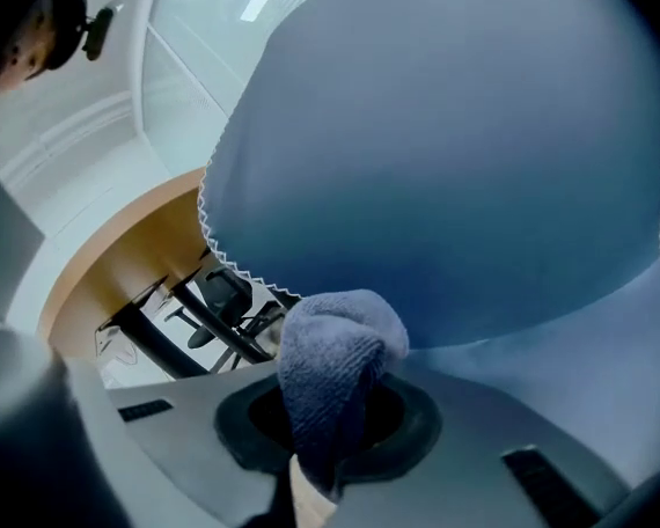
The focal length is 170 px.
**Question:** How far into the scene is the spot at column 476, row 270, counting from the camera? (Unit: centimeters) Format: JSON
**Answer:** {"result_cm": 9.3}

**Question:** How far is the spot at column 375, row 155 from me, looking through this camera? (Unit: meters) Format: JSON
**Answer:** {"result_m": 0.083}

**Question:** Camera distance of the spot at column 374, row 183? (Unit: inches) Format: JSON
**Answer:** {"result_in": 3.5}

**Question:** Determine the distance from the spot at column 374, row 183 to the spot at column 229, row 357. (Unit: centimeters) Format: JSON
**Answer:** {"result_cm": 198.2}

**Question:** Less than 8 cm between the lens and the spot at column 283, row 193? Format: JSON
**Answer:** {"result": false}

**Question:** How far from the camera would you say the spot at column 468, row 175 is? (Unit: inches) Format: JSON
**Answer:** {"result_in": 2.8}

